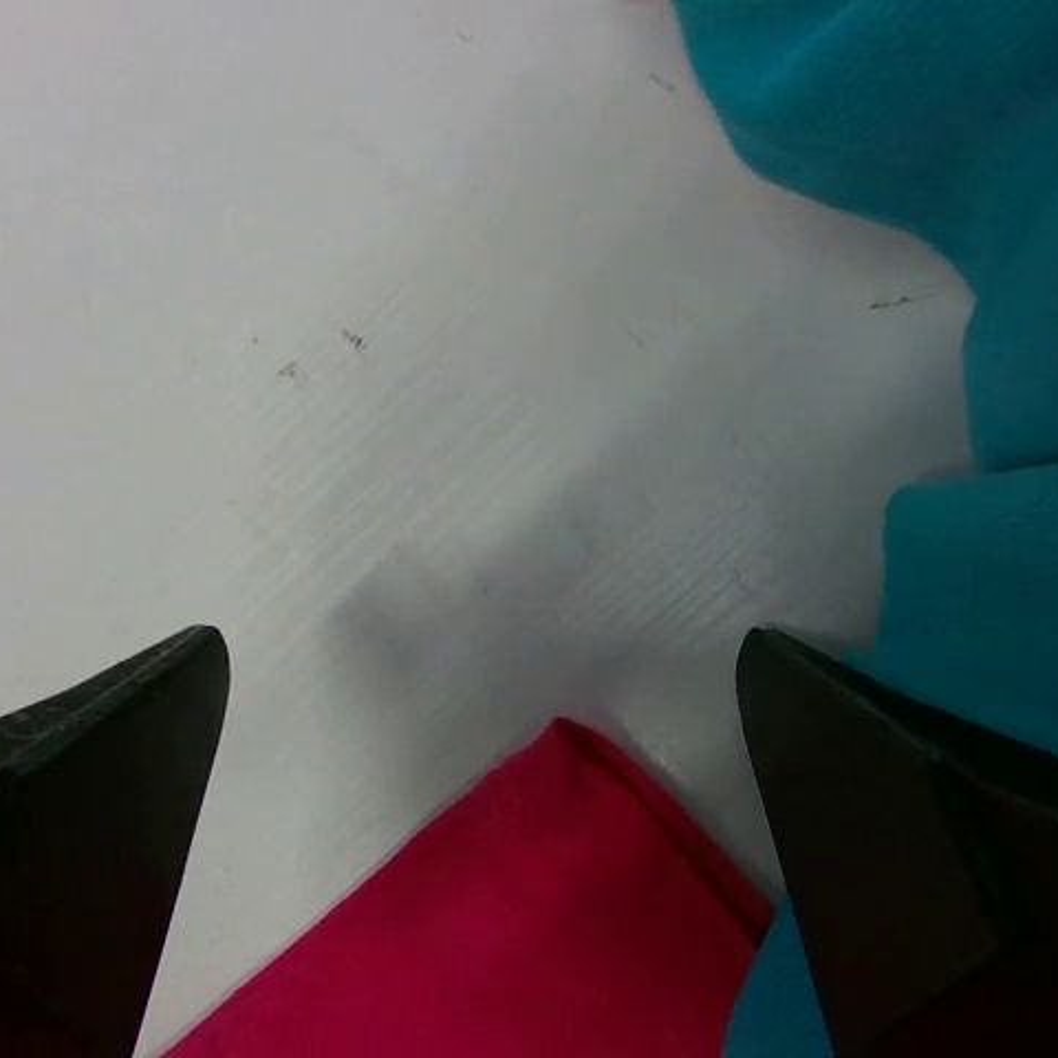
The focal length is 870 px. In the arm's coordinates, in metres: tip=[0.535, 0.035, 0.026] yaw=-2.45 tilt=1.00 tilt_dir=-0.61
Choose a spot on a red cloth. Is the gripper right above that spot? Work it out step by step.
Red cloth: at (563, 915)
Spot straight below the gripper: (501, 631)
Error right in the picture: about 0.013 m
Error up in the picture: about -0.051 m
Picture right, in the arm's axes = (cos(yaw), sin(yaw)) = (cos(-2.45), sin(-2.45)) = (-0.770, -0.638)
Picture up, in the arm's axes = (-sin(yaw), cos(yaw)) = (0.638, -0.770)
Move = error right * picture right + error up * picture up = 0.013 * (-0.770, -0.638) + (-0.051) * (0.638, -0.770) = (-0.043, 0.031) m
Goal = tip + move = (0.535, 0.035) + (-0.043, 0.031) = (0.492, 0.066) m
Length of the move = sqrt((-0.043)^2 + 0.031^2) = 0.053 m
Lined up (within 0.02 m)? 0.053 >= 0.02, so no
